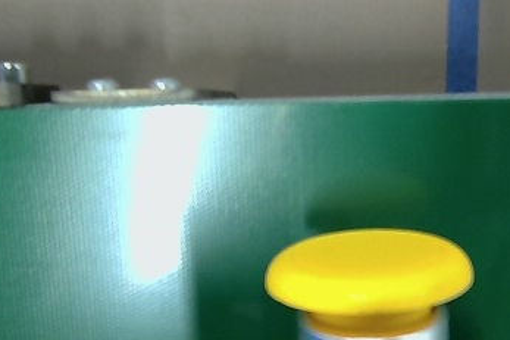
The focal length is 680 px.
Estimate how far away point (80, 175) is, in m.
0.160
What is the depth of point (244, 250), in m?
0.164
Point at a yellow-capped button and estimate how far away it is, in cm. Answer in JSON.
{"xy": [363, 283], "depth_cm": 12.8}
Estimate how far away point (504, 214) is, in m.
0.162
